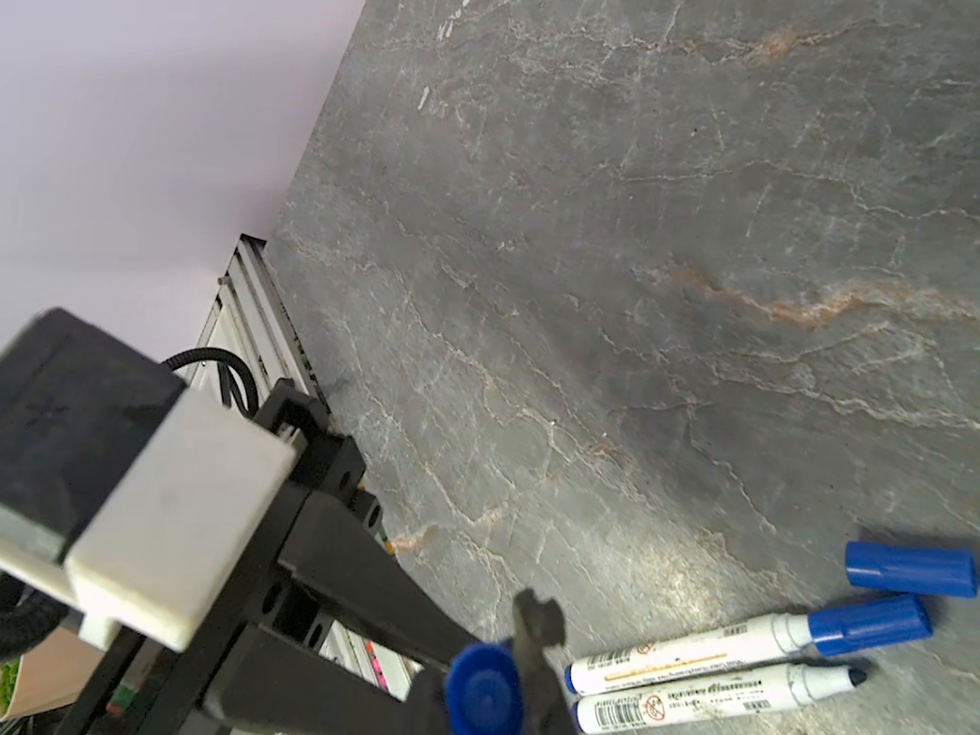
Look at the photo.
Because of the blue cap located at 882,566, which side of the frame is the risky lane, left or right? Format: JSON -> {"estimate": "right"}
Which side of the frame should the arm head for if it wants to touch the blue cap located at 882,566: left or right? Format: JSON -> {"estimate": "right"}
